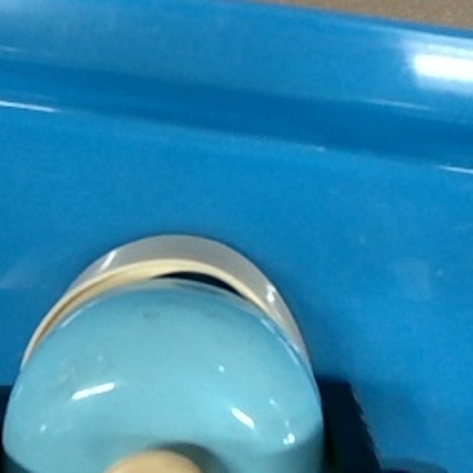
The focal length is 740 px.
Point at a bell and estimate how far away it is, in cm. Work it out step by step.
Pixel: (162, 430)
Edge pixels: (2, 440), (321, 440)
Size in pixels = 321 - 2 = 319 px
Real size ≈ 5.5 cm
Distance from the camera = focal length · real size / size in pixels = 740 · 5.5 / 319 = 12.8 cm
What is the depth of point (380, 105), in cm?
11.7
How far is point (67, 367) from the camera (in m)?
0.123
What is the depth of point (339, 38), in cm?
11.4
